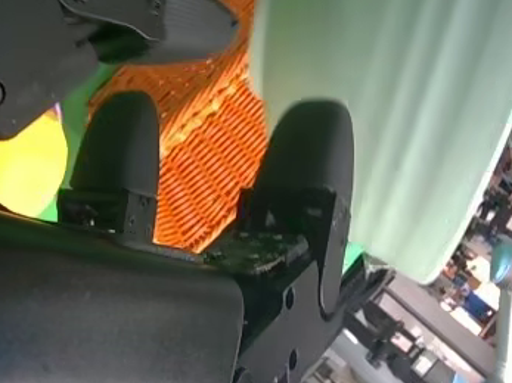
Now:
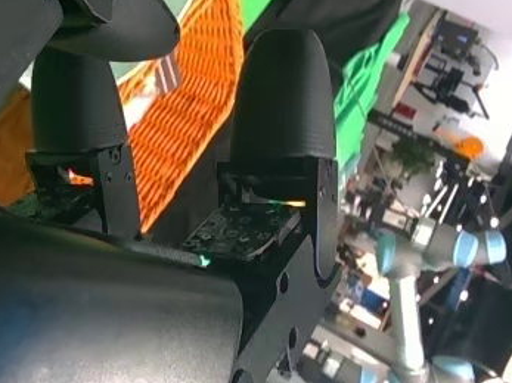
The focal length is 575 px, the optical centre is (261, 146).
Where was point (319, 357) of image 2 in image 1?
[411, 352]
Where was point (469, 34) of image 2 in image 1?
out of view
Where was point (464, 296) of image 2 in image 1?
out of view
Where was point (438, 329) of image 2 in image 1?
out of view
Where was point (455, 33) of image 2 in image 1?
out of view
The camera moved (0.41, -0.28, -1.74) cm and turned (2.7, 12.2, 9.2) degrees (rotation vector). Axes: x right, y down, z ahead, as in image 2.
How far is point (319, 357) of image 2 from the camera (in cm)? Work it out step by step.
In image 1: (411, 352)
Lens distortion: small
With the camera's turn undone = (411, 352) rotated by (-2.7, -12.2, -9.2) degrees = (319, 358)
Shift in y = 358 - 357 = 1 px, too small to triangulate
Estimated depth ≈ 154.2 cm
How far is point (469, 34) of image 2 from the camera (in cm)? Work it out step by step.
In image 1: out of view, so can't triangulate
Estimated depth ≈ 364.4 cm
